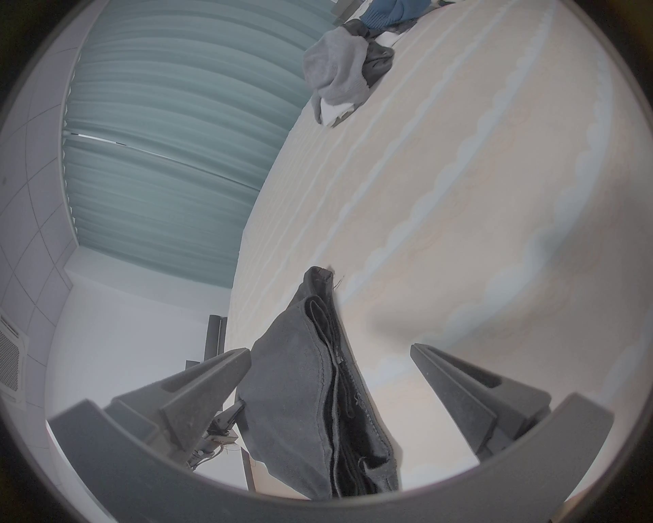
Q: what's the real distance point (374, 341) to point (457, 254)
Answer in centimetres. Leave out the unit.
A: 8.2
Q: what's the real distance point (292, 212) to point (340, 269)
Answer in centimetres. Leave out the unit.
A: 23.5
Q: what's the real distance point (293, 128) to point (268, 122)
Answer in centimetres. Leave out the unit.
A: 41.5
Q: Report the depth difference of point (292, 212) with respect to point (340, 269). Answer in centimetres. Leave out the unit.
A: 18.8
